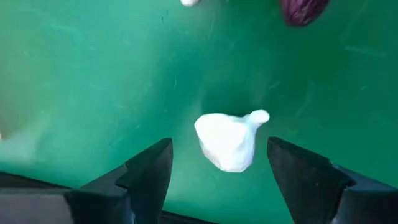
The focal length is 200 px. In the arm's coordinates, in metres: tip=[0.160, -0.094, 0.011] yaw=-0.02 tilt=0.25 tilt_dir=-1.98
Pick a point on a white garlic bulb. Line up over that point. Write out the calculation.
White garlic bulb: at (230, 140)
Spot straight below the gripper: (219, 148)
Error right in the image ≈ 0.006 m
Error up in the image ≈ 0.009 m
Image right, in the arm's axes = (cos(yaw), sin(yaw)) = (cos(-0.02), sin(-0.02)) = (1.000, -0.020)
Image up, in the arm's axes = (-sin(yaw), cos(yaw)) = (0.020, 1.000)
Move = error right × image right + error up × image up = 0.006 × (1.000, -0.020) + 0.009 × (0.020, 1.000) = (0.006, 0.009) m
Goal = tip + move = (0.160, -0.094) + (0.006, 0.009) = (0.166, -0.085) m
Length of the move = √(0.006² + 0.009²) = 0.011 m
Lined up before the move (within 0.02 m)? 0.011 < 0.02, so yes
